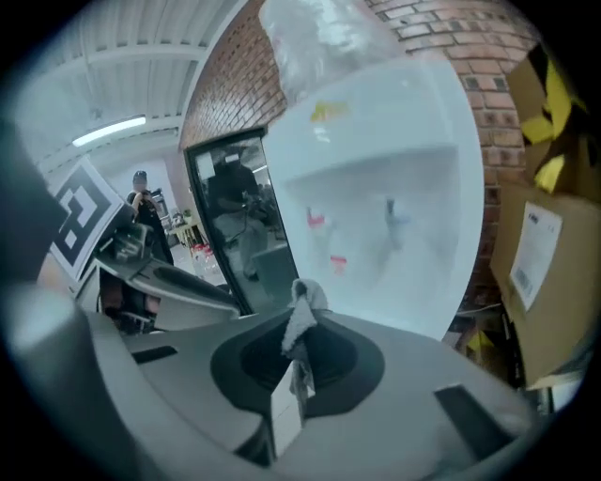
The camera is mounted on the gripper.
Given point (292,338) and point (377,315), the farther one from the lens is point (377,315).
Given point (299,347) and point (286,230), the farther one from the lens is point (286,230).
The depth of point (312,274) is 13.0 inches.
